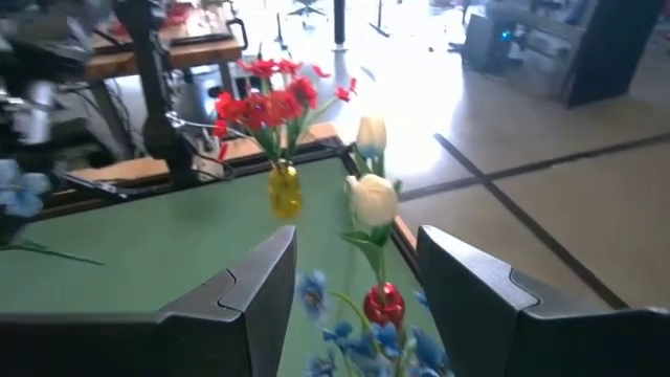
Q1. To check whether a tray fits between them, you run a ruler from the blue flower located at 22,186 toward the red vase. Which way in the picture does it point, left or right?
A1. Right.

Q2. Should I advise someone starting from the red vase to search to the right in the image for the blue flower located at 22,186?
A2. No.

